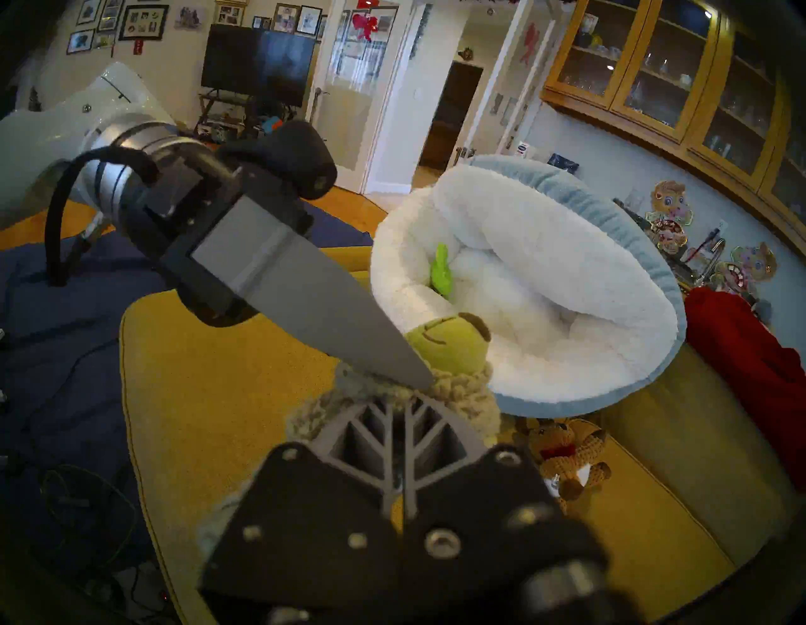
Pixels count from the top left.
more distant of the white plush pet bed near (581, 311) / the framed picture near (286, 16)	The framed picture.
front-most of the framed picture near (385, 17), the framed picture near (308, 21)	The framed picture near (385, 17).
